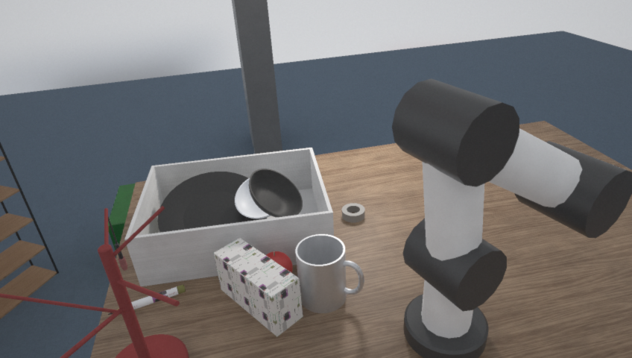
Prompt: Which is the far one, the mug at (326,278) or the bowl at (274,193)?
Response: the bowl

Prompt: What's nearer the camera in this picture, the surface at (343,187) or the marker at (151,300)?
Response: It's the marker at (151,300).

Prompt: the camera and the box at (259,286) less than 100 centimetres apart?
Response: yep

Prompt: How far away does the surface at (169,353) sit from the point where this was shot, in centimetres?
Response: Approximately 74.0 centimetres.

